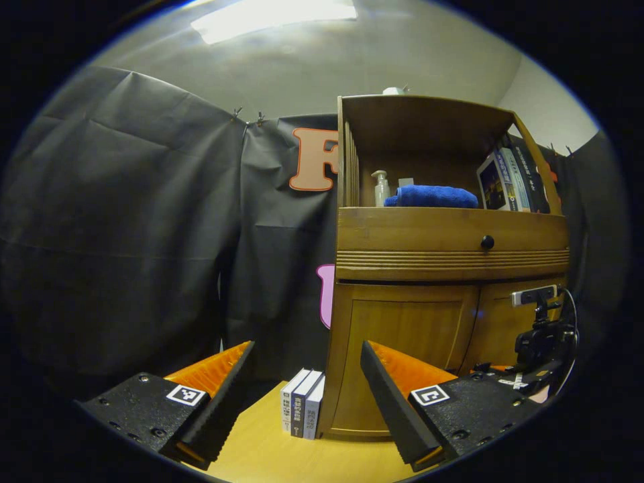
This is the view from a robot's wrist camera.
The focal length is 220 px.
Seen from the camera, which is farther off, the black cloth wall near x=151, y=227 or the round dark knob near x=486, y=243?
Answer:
black cloth wall
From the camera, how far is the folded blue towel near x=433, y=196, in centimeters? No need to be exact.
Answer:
38
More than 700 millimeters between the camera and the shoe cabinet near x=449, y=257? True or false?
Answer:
False.
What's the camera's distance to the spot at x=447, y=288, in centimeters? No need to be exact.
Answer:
32
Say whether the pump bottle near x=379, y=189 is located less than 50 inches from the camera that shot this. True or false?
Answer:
True.
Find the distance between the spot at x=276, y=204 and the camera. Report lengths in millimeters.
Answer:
792
